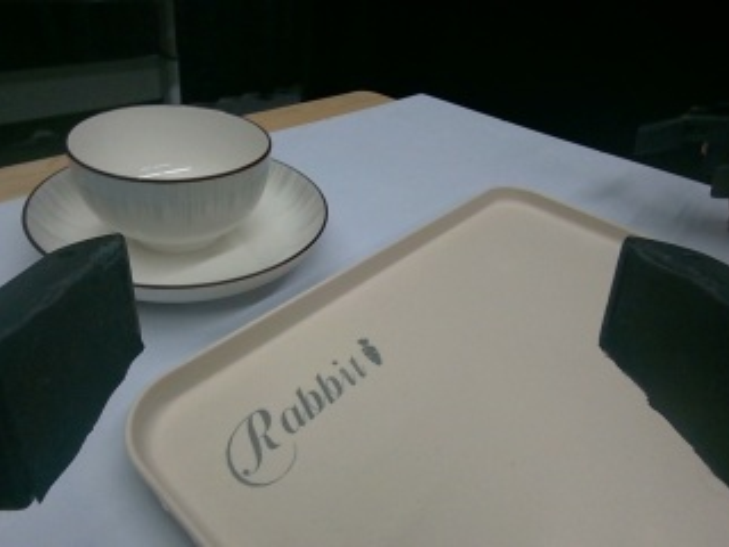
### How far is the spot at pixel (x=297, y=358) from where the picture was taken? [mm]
That's 253mm.

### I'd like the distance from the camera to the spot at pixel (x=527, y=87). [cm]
Maybe 94.6cm.

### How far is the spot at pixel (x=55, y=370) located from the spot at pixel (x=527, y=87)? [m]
My estimate is 1.015m.

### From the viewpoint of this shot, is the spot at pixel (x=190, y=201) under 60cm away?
yes

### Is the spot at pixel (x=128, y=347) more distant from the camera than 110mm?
no

